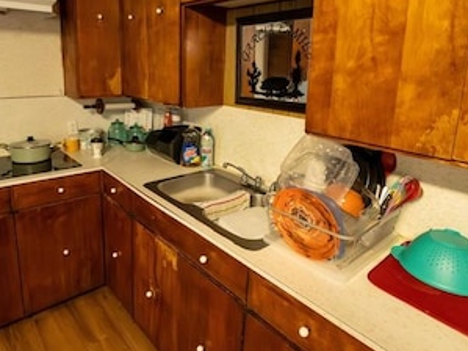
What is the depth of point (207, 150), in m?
2.023
